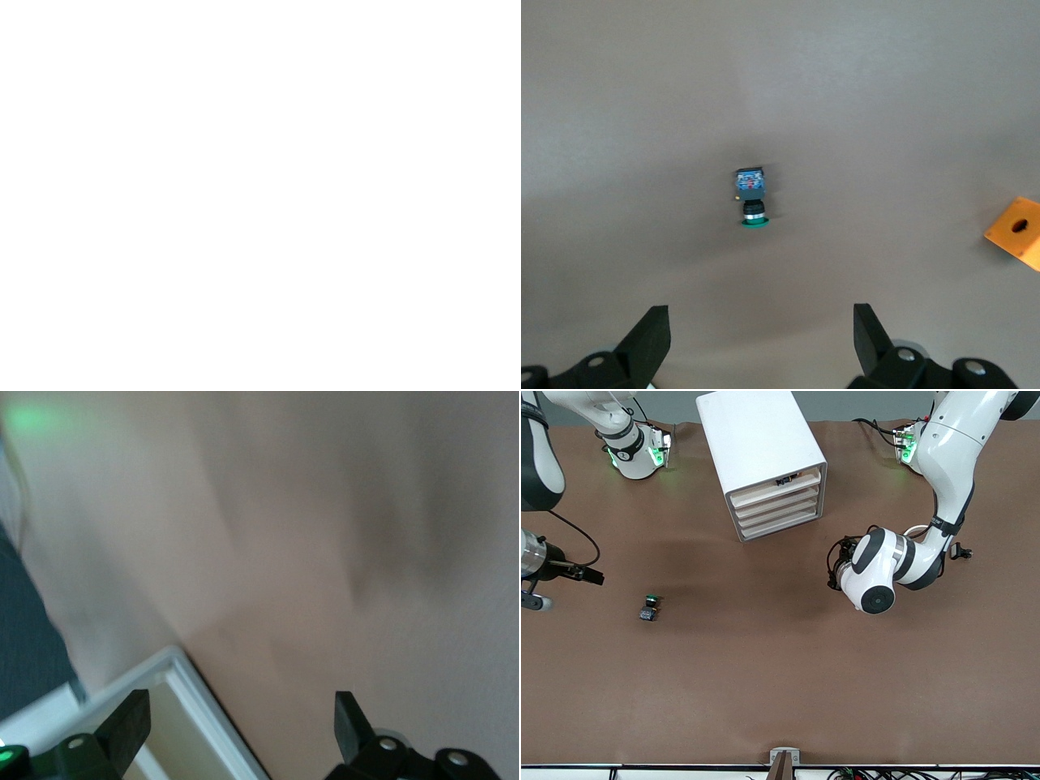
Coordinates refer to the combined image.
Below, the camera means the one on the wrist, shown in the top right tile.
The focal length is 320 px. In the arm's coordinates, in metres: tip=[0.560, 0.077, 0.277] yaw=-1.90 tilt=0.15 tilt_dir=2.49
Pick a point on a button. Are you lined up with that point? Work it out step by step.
Button: at (750, 197)
Spot straight below the gripper: (781, 187)
Gap right in the image ≈ -0.040 m
Gap up in the image ≈ -0.006 m
Image right, in the arm's axes = (cos(yaw), sin(yaw)) = (cos(-1.90), sin(-1.90)) = (-0.323, -0.946)
Image up, in the arm's axes = (-sin(yaw), cos(yaw)) = (0.946, -0.323)
Move = gap right · image right + gap up · image up = -0.040 · (-0.323, -0.946) + (-0.006) · (0.946, -0.323) = (0.007, 0.040) m
Target = tip + move = (0.560, 0.077) + (0.007, 0.040) = (0.567, 0.117) m
Distance to move = √(0.007² + 0.040²) = 0.041 m
Lined up (within 0.02 m)? 0.041 ≥ 0.02, so no
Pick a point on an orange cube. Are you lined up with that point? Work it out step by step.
Orange cube: at (1016, 232)
Spot straight below the gripper: (781, 187)
Gap right in the image ≈ 0.313 m
Gap up in the image ≈ -0.058 m
Image right, in the arm's axes = (cos(yaw), sin(yaw)) = (cos(-1.90), sin(-1.90)) = (-0.323, -0.946)
Image up, in the arm's axes = (-sin(yaw), cos(yaw)) = (0.946, -0.323)
Move = gap right · image right + gap up · image up = 0.313 · (-0.323, -0.946) + (-0.058) · (0.946, -0.323) = (-0.156, -0.277) m
Target = tip + move = (0.560, 0.077) + (-0.156, -0.277) = (0.404, -0.200) m
Distance to move = √((-0.156)² + (-0.277)²) = 0.318 m
Lined up (within 0.02 m)? 0.318 ≥ 0.02, so no
